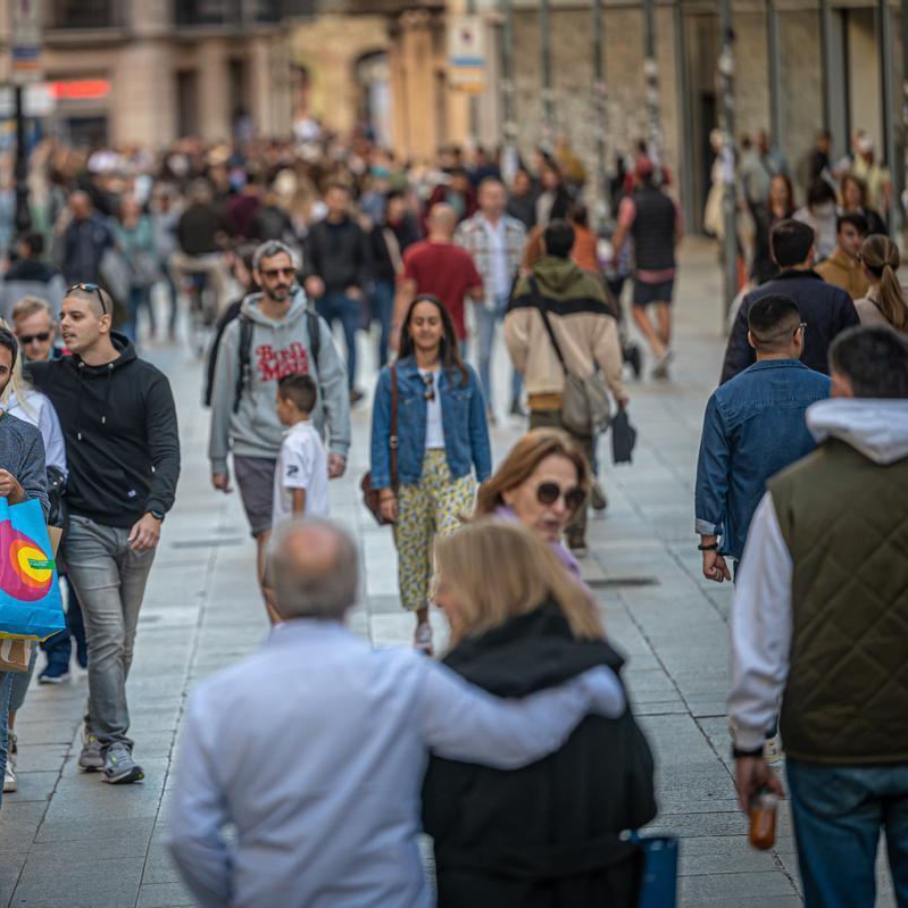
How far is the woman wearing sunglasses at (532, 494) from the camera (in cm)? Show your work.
Edge pixels: (474, 511), (580, 575)
Real size ≈ 29.9 cm
Size in pixels = √((580 - 474)² + (575 - 511)²) = 124 px
Focal length ≈ 4590 px
Depth = focal length × real size / size in pixels = 4590 × 29.9 / 124 = 1106.8 cm
